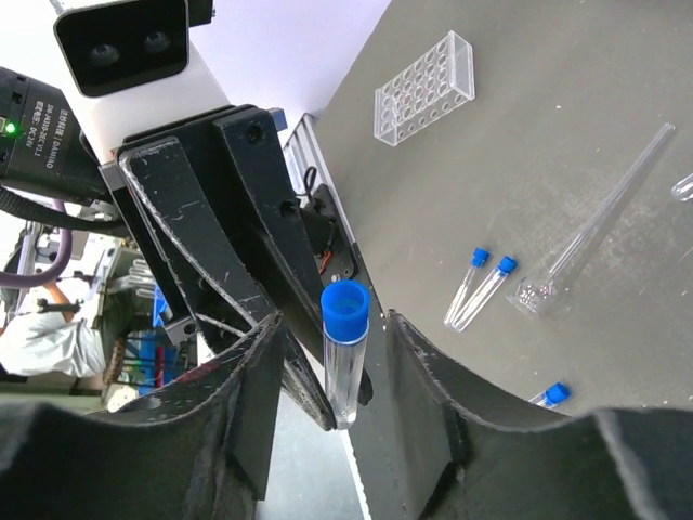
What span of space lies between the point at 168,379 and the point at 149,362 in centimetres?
18.7

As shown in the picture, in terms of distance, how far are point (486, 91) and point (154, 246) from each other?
40.4 cm

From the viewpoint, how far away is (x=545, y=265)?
0.361 meters

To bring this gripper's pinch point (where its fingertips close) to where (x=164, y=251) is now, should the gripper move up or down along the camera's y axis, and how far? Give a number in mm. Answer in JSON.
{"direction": "up", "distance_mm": 25}

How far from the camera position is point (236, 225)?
18.2cm

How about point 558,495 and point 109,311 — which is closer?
point 558,495

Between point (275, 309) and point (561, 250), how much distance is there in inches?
11.17

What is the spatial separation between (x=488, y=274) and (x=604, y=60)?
206 millimetres

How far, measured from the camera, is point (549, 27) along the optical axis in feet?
1.338

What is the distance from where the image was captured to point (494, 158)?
0.430 meters

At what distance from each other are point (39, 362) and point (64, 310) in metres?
0.342

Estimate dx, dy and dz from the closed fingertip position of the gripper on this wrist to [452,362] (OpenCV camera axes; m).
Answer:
(0.028, 0.003, -0.051)

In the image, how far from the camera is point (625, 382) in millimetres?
294

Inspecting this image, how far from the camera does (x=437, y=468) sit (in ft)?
0.216

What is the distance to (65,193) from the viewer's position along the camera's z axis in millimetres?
211

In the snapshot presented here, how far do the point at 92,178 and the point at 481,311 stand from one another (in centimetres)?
33.3

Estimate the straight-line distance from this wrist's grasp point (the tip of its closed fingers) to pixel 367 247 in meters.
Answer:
0.428

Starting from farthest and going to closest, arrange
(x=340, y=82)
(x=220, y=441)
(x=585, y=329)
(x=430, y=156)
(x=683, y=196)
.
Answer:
1. (x=340, y=82)
2. (x=430, y=156)
3. (x=585, y=329)
4. (x=683, y=196)
5. (x=220, y=441)

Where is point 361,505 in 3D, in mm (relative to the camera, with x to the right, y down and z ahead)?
(16, 270, 471)

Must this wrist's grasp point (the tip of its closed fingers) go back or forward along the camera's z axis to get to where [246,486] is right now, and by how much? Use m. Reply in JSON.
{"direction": "back", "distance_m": 0.065}

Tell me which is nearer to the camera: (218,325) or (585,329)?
(218,325)

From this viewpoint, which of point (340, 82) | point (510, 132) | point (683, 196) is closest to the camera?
point (683, 196)

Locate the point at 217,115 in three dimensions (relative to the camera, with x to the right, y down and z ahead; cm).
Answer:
(-5.1, -5.9, 16.7)

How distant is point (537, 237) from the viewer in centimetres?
37.3

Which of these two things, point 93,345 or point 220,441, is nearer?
point 220,441

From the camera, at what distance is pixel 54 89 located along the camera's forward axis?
8.12 inches

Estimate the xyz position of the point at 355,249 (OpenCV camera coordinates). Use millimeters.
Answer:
(13, -19, 595)
